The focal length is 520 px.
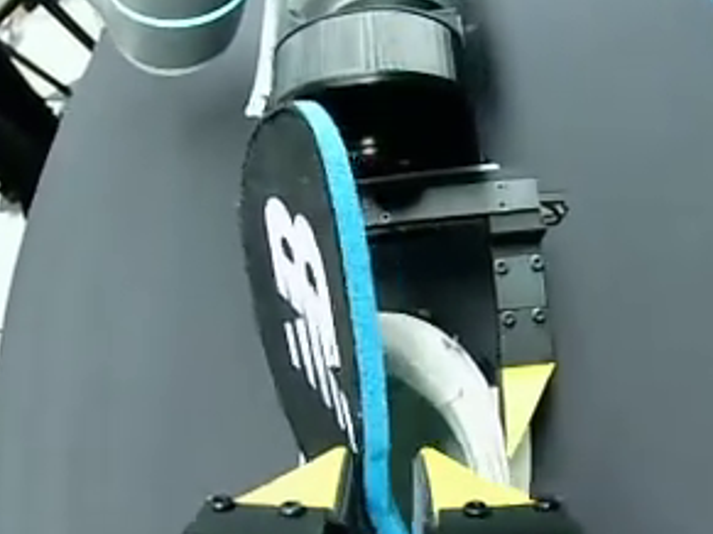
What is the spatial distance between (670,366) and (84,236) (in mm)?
445

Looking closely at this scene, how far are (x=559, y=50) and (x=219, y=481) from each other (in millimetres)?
337

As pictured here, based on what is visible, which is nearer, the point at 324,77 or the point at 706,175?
the point at 324,77

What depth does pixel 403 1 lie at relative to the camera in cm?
19.5

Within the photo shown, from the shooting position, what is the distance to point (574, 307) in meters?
0.232

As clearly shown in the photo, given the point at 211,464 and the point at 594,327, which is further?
the point at 211,464

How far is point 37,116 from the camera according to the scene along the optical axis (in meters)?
1.121

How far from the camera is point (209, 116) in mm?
404

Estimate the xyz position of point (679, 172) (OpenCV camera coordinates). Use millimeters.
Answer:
(173, -51, 234)

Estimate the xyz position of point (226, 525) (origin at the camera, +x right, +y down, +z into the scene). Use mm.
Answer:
(-23, 45, 79)

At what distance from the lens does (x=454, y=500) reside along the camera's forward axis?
0.087m

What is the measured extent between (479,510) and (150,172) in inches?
15.68

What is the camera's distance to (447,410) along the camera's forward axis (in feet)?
0.480

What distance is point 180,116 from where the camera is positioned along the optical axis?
16.68 inches

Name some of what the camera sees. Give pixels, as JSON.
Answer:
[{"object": "dark insole", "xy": [300, 285]}]

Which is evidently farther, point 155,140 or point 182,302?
point 155,140

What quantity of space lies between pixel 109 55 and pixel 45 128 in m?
0.777

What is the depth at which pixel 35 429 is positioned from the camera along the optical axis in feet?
1.148
